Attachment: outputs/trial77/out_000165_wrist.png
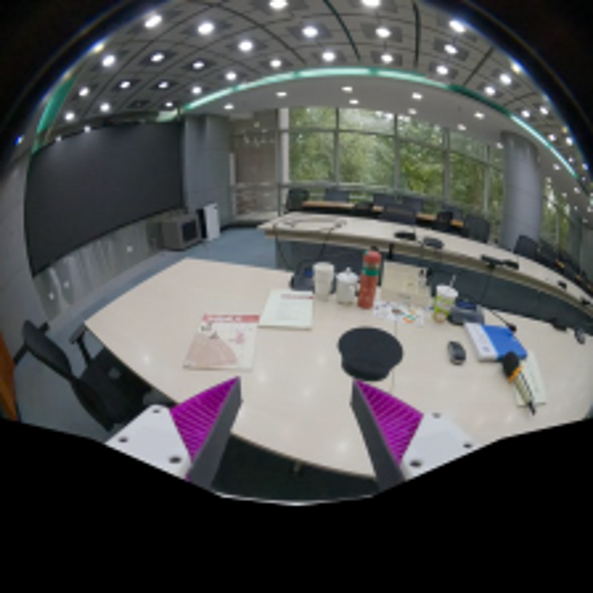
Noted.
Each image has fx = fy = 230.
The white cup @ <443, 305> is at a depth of 2.4 ft.
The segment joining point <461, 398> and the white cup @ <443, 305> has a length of 1.2 ft.
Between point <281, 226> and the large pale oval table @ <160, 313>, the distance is 5.3 ft.
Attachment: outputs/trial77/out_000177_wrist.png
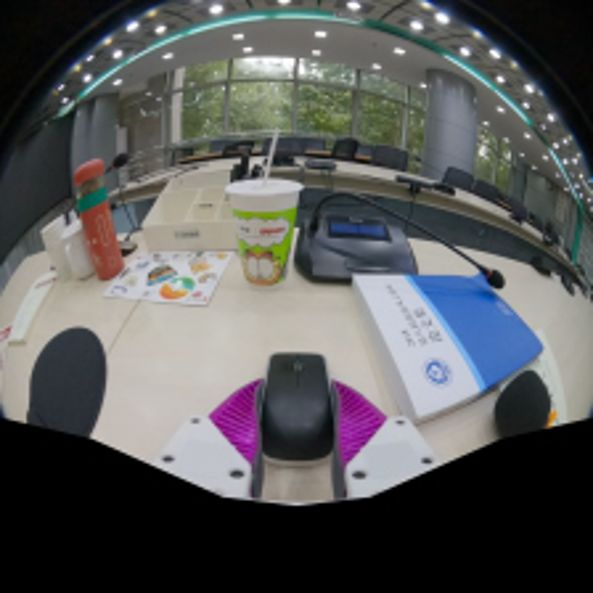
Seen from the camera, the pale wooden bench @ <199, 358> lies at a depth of 0.7 ft.
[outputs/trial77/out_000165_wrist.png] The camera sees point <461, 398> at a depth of 1.5 ft.
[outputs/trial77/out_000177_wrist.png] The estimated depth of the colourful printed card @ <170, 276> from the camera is 1.1 ft.
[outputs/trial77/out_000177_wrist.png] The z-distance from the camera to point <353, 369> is 0.7 ft.
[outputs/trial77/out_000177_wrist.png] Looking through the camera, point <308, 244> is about 1.1 ft away.
